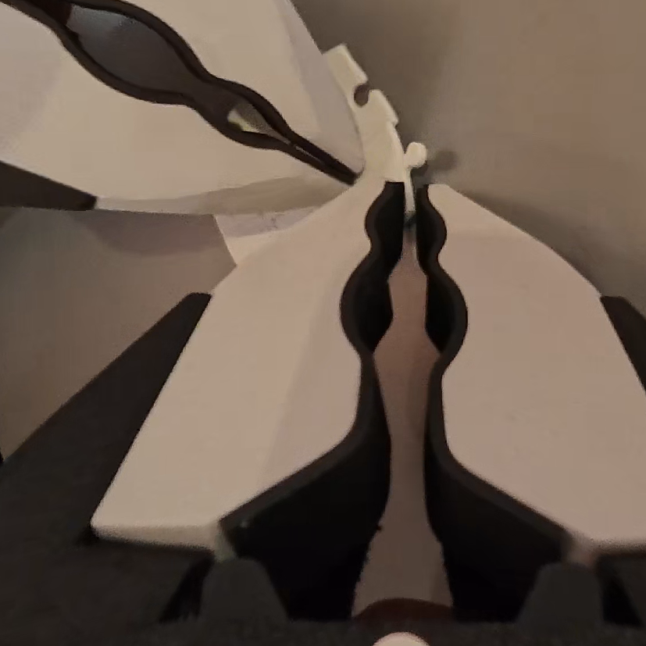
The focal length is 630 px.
The front-to-back separation from the point at (333,638) back to the point at (437,308) is 5 centimetres.
Comparing the point at (97,251) and the point at (629,475), the more distant object is the point at (97,251).
The range from the camera to the point at (619,355) is 8 centimetres.
The scene depth at the point at (589,633) is 5 centimetres.
From where the picture was taken, the point at (449,323) is about 10 centimetres away.
The straight-line distance between the point at (97,251) and the point at (449,323) is 16 centimetres.
